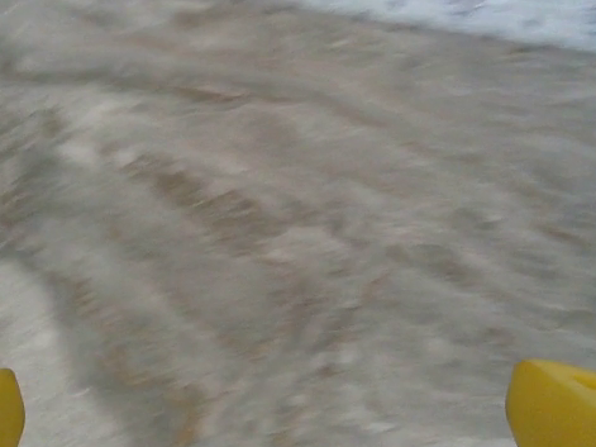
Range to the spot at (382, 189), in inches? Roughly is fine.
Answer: The camera is 14 in from the spot at (382, 189).
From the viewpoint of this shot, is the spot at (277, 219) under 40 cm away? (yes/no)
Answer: Yes
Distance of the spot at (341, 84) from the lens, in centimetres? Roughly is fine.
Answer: About 40 cm from the camera.
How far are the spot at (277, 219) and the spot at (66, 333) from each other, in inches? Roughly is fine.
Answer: roughly 6 in
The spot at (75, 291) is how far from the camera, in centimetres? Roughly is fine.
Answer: I'd say 29 cm.
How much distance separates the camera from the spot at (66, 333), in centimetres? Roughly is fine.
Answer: Somewhere near 28 cm.
